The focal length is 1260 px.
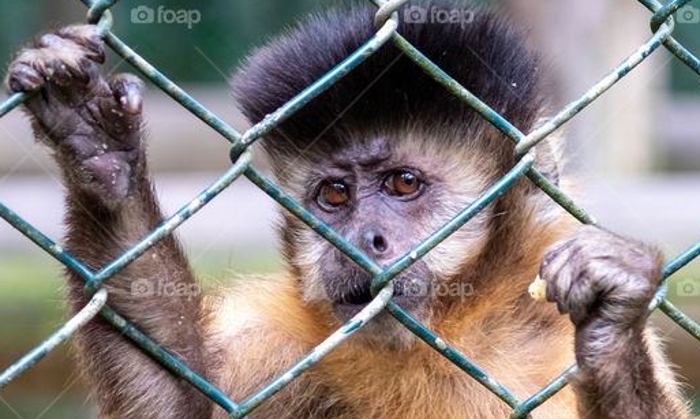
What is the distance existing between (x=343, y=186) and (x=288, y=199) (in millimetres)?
1731

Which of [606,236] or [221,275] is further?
[221,275]

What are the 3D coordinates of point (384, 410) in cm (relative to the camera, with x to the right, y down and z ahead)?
(9, 52, 325)

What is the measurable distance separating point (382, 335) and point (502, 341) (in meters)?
0.32

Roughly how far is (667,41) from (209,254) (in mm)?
3573

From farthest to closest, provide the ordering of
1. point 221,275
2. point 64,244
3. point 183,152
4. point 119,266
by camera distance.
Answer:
point 183,152 → point 221,275 → point 64,244 → point 119,266

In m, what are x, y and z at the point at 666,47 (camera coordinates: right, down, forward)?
(0.55, -0.28, 2.16)

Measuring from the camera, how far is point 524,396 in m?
3.13

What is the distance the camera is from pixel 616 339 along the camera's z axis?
7.41 feet

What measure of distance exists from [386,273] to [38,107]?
2.82 ft

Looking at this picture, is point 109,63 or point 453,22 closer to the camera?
point 453,22

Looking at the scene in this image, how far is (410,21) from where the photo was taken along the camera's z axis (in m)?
3.40

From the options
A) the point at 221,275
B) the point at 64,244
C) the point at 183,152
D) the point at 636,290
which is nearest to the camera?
the point at 636,290

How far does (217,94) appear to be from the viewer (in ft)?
26.2

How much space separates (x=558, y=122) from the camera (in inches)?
79.3

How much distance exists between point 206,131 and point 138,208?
4651 mm

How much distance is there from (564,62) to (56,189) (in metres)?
2.56

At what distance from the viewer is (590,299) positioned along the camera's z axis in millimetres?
2228

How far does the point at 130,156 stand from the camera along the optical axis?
2632 mm

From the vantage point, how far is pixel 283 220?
3713 mm

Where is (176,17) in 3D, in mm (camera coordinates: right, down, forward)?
(-589, -654, 4366)

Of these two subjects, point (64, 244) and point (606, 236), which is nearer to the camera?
point (606, 236)

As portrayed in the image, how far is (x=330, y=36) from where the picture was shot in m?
3.50
